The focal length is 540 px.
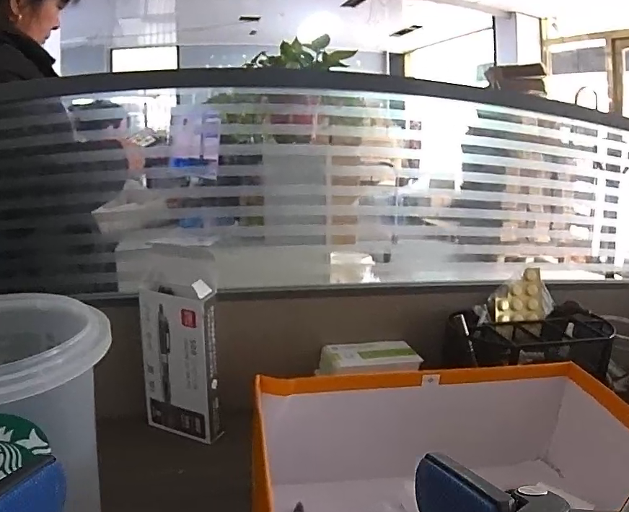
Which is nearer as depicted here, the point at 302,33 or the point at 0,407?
the point at 0,407

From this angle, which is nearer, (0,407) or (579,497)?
(0,407)

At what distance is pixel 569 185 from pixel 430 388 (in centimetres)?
34.8

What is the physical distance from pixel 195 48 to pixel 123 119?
490.2 centimetres

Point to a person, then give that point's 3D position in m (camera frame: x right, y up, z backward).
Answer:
(3, 155), at (-0.291, 0.105, -0.448)

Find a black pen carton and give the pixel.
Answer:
(180, 365)

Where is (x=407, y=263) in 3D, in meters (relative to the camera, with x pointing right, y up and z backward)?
(0.100, -0.007, -0.575)

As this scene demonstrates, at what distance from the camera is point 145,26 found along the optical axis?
4607mm

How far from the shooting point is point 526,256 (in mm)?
610

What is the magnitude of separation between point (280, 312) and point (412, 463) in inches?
7.95

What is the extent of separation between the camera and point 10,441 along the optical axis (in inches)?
9.78

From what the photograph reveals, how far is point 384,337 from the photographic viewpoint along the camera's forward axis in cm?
57.4

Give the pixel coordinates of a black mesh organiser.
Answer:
(537, 339)

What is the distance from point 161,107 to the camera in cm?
47.8

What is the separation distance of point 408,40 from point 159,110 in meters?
5.434

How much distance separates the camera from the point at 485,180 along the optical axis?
0.576 meters

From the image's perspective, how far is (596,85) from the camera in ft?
14.702

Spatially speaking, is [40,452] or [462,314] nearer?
[40,452]

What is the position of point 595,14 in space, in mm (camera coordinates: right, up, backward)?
(2777, 2406, -4367)

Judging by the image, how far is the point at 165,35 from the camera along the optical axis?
4713 millimetres
